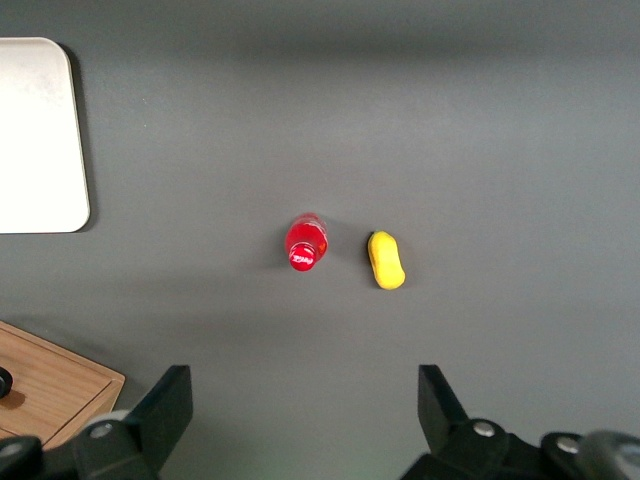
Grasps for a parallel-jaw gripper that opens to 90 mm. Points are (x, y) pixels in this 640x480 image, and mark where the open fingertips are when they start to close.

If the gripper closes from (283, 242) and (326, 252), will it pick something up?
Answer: Yes

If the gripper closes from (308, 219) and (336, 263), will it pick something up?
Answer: No

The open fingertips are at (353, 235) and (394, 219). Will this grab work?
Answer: No

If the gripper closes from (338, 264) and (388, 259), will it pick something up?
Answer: No

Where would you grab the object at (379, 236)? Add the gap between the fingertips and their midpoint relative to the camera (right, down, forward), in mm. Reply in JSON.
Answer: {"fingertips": [[364, 264], [403, 254]], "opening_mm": 59, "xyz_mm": [85, 28, 561]}

